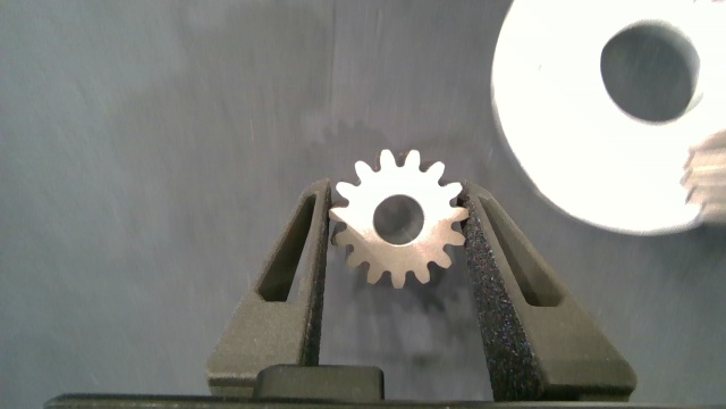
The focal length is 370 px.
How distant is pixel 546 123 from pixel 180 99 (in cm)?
16.6

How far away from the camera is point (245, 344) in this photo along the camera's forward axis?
0.067m

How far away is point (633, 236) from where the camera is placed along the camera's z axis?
0.174 metres

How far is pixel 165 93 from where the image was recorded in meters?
0.167

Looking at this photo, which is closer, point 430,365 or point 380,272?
point 380,272

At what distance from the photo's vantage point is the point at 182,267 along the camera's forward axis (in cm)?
16.8

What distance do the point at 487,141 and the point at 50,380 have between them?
23.0 cm

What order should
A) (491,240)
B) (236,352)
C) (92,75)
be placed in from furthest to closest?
(92,75), (491,240), (236,352)

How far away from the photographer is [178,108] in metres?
0.167

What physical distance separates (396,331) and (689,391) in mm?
144

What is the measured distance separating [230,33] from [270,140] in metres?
0.052

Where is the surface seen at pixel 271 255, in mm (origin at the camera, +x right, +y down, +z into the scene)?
(-22, 12, 87)

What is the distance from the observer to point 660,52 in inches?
6.74

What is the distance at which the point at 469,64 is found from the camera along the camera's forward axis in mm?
170

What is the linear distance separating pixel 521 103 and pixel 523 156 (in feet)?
0.077

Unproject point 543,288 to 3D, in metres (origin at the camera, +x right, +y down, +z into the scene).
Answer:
(0.041, 0.019, 0.083)

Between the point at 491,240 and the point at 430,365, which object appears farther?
the point at 430,365

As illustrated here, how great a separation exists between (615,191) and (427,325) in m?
0.106

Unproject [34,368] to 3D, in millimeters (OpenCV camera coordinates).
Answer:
(-151, 76, 168)

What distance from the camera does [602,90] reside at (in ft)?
0.545

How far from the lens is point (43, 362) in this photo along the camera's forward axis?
16.8cm

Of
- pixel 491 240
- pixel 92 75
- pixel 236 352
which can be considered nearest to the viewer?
pixel 236 352
